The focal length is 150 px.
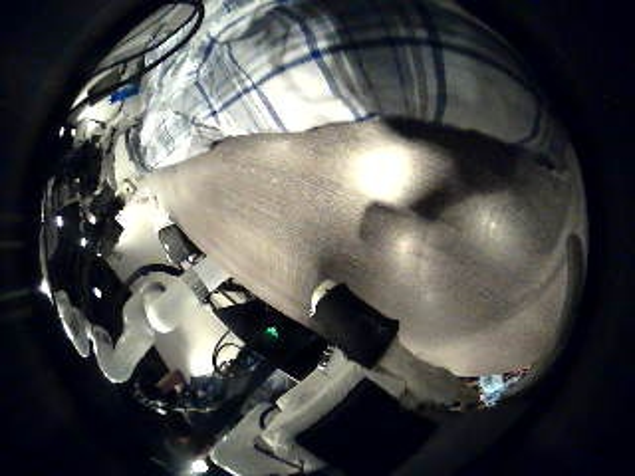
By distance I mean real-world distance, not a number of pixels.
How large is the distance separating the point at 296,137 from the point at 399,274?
0.349 feet

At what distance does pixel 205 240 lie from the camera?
0.258 metres

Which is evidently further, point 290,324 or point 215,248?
point 290,324

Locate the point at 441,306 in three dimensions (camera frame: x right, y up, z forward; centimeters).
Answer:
(9.5, -5.3, 8.1)

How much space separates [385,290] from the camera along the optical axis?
10.0 centimetres

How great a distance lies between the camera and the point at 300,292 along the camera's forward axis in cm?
16.1

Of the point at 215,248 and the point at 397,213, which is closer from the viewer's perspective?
the point at 397,213

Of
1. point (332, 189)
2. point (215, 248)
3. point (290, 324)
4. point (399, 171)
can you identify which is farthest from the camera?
point (290, 324)

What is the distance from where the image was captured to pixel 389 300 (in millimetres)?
103

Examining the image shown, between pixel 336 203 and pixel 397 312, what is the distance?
0.334ft

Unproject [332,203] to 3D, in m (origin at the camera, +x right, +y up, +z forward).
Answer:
(0.012, 0.019, 0.089)

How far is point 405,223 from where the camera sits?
0.236ft

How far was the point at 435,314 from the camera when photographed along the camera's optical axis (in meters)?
0.087

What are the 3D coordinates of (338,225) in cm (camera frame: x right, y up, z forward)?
(1.6, 0.6, 9.4)

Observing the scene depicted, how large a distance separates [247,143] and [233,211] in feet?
0.251

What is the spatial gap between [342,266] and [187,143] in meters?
0.159

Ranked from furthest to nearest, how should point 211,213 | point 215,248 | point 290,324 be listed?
point 290,324
point 215,248
point 211,213

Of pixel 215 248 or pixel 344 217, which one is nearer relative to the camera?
pixel 344 217

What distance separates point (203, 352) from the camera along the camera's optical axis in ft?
9.152

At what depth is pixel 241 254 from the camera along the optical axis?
0.629 feet

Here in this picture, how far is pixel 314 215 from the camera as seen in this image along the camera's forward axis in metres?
0.099

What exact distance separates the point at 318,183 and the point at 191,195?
0.747ft

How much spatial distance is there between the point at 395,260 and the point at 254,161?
119mm
